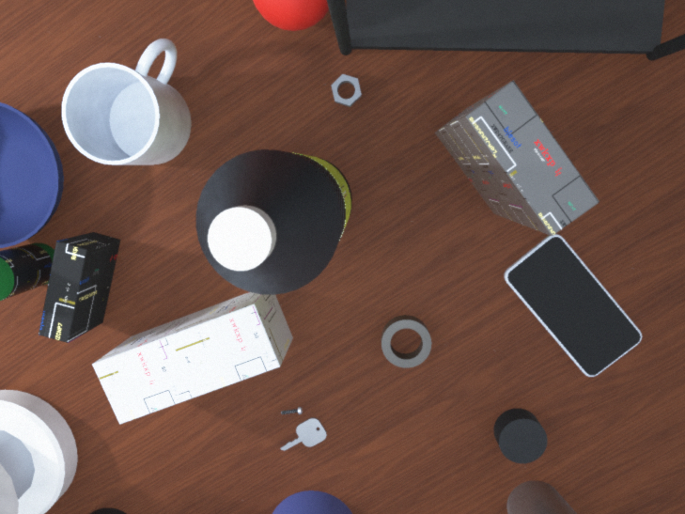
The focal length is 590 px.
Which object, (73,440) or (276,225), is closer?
(276,225)

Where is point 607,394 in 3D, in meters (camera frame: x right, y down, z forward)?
(0.270, 0.140, 0.602)

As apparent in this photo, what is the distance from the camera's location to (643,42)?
1.763 ft

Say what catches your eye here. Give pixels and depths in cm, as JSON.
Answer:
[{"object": "mug", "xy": [126, 111], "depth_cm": 57.8}, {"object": "bowl", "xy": [8, 176], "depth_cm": 59.3}, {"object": "box", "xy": [194, 355], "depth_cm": 52.2}]

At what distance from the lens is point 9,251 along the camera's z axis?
0.549 metres

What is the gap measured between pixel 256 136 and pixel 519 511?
448 mm

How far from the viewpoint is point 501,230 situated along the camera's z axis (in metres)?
0.582

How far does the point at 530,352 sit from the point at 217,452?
344 mm

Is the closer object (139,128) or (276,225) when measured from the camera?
(276,225)

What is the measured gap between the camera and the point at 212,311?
0.566 m

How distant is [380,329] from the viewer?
0.603 metres

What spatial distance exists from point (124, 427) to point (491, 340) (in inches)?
15.67

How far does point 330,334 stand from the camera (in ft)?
1.989

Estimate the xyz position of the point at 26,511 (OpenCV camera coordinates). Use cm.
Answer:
(-32.8, 26.4, 61.4)

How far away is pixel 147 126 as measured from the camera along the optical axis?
579mm

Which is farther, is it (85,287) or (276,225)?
(85,287)

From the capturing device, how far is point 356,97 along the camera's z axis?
55.6 centimetres

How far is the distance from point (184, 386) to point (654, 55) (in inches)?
20.42
